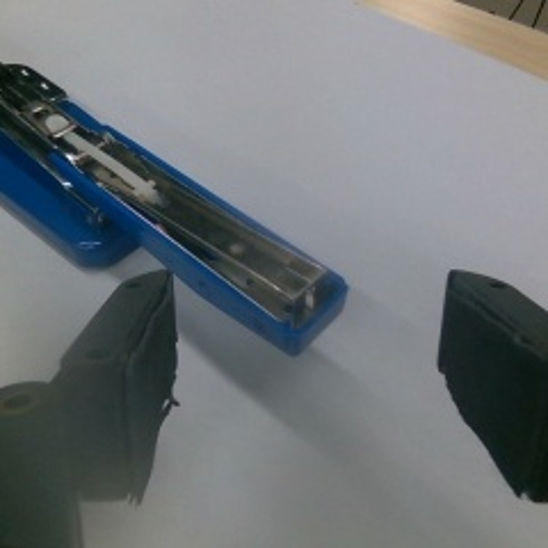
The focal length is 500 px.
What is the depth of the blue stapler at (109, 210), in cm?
18.1
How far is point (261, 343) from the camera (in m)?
0.16
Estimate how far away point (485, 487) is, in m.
0.14
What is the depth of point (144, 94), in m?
0.26
